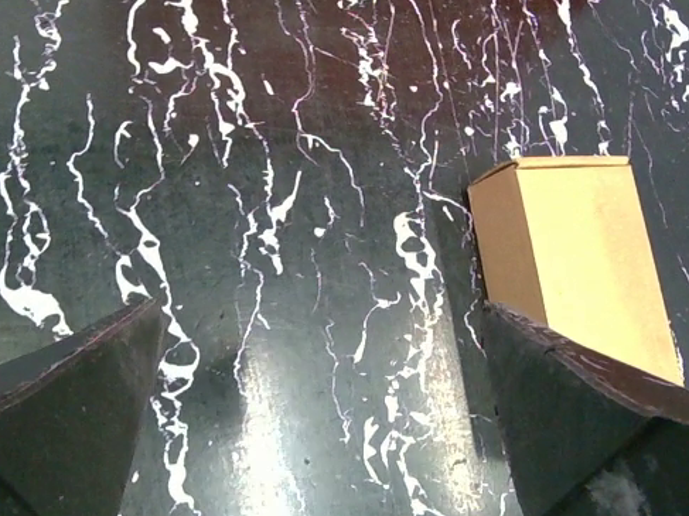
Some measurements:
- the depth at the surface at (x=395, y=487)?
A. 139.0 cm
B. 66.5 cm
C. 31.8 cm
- C. 31.8 cm
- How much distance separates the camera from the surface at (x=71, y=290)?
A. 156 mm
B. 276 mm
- B. 276 mm
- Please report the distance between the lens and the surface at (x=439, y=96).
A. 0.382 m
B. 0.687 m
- A. 0.382 m
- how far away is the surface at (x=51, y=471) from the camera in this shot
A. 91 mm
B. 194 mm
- A. 91 mm
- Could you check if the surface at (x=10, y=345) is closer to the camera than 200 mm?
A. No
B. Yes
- A. No
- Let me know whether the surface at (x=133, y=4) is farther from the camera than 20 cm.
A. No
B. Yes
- B. Yes
